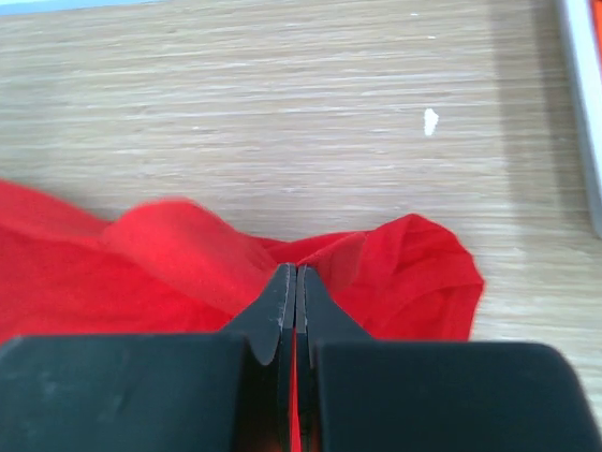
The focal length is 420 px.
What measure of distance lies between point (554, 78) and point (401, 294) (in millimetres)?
257

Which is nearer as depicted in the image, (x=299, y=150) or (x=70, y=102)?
(x=299, y=150)

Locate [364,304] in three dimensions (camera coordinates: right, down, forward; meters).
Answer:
(0.052, 0.064, 0.345)

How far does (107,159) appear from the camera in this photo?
45.7 cm

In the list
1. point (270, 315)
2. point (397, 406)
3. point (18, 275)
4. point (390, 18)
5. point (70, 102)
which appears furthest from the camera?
point (70, 102)

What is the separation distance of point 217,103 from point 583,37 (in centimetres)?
33.2

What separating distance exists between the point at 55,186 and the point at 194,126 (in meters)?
0.168

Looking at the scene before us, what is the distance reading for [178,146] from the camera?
1.461ft

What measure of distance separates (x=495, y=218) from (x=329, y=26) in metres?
0.274

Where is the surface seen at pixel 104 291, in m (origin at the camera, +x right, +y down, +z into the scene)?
(-0.187, 0.062, 0.399)

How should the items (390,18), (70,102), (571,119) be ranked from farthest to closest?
(70,102) → (390,18) → (571,119)

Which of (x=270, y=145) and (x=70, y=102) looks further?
(x=70, y=102)

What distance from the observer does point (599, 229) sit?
326mm

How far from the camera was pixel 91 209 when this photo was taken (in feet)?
1.440

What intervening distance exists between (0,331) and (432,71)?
495mm

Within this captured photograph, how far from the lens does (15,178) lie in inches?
18.58

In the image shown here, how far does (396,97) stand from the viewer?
41.8 cm

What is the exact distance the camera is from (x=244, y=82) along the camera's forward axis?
458 mm

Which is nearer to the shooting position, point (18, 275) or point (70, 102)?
point (18, 275)

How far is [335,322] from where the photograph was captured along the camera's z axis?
0.305ft

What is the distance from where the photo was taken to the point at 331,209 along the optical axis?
39.0 cm

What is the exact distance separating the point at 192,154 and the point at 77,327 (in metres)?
0.201

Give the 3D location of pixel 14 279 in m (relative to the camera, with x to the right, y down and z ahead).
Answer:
(-0.286, 0.054, 0.418)
